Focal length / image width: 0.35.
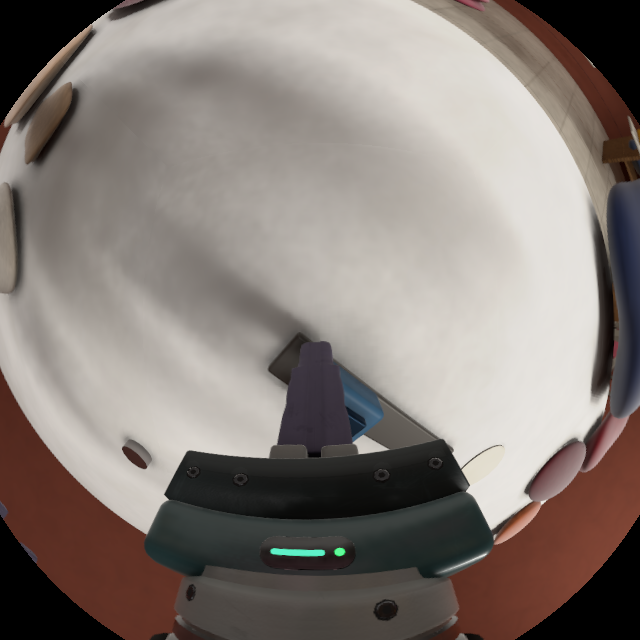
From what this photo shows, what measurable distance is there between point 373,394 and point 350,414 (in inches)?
1.60

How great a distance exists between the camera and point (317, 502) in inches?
1.61

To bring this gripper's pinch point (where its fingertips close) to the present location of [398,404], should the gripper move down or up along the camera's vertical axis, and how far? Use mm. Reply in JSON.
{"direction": "down", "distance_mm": 62}

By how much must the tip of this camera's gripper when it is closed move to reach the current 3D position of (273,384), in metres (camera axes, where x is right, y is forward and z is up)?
(-0.041, 0.034, -0.036)

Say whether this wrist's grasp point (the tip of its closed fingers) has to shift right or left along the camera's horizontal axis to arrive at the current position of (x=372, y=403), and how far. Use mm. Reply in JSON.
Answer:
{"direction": "right", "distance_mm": 42}

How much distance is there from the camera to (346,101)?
0.131 metres

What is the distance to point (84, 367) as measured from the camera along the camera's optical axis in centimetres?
19.8

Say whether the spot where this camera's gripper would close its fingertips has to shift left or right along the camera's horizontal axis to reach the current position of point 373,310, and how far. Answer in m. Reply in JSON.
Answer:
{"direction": "right", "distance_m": 0.047}

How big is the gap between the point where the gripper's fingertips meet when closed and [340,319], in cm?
3.6

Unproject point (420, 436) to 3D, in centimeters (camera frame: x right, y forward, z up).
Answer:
(11.3, 21.3, -13.1)

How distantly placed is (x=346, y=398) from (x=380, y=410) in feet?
0.107

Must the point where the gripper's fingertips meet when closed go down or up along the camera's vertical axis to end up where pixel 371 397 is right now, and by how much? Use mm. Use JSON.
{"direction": "down", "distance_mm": 37}

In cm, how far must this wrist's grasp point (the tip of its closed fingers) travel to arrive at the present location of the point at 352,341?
3.8

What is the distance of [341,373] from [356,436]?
0.178 feet

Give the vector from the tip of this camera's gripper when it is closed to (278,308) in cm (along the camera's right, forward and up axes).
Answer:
(-3.1, 1.5, 3.3)

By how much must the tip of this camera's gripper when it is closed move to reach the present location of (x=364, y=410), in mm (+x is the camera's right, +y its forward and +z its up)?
(35, -12, -42)

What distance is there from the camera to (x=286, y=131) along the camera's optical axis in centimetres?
14.0

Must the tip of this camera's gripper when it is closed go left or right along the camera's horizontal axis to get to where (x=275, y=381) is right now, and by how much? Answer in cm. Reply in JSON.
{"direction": "left", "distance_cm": 3.9}

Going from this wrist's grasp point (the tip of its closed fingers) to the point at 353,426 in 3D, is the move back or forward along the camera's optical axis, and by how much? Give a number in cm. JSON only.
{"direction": "back", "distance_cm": 2.0}

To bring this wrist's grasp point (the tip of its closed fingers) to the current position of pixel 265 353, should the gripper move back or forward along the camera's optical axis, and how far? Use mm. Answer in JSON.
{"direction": "forward", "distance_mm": 25}
